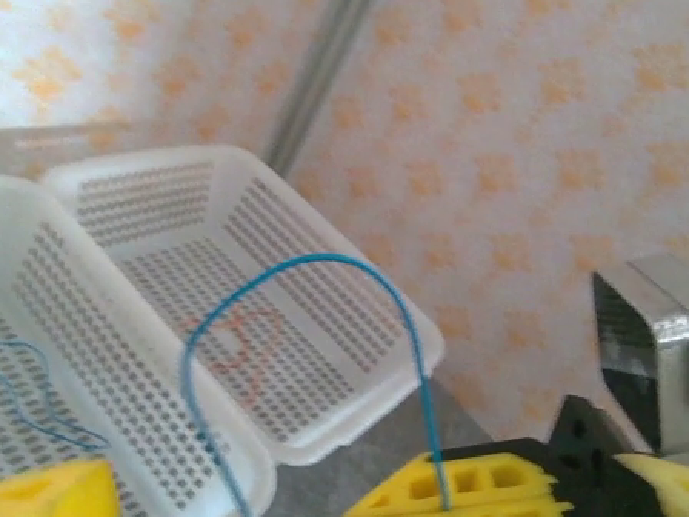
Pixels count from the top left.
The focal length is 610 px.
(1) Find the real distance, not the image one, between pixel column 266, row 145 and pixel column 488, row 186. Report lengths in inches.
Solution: 12.7
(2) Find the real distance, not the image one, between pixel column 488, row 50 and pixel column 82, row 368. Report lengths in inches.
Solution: 20.5
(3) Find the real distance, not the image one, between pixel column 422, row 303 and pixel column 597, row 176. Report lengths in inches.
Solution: 10.8
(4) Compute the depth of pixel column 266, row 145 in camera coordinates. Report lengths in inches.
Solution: 33.6
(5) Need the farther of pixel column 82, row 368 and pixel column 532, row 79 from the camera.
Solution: pixel column 532, row 79
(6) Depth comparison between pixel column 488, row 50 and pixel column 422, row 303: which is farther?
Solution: pixel column 422, row 303
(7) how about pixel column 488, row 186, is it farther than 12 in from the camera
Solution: Yes.
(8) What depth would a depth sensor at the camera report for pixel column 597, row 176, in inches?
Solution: 24.8
